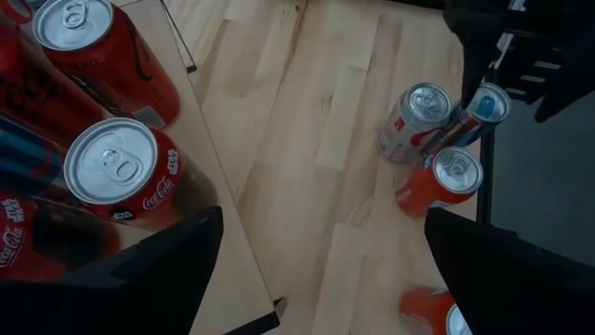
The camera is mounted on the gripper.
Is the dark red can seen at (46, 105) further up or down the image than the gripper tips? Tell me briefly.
The dark red can seen at (46, 105) is further up in the image.
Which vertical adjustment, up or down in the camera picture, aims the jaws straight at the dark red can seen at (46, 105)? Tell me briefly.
Up, in its own frame.
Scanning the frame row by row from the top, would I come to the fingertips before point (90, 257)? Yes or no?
Yes.
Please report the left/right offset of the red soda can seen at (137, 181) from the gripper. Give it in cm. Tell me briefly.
Approximately 10.2 cm to the left.
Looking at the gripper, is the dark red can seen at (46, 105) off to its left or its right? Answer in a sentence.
Pretty sure it's left.
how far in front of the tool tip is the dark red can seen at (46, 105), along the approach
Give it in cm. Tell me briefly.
15.5 cm from the fingertips.
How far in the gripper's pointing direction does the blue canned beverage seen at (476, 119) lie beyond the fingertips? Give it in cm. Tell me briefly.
Around 24.5 cm to go.
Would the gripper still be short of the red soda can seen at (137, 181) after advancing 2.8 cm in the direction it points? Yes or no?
yes
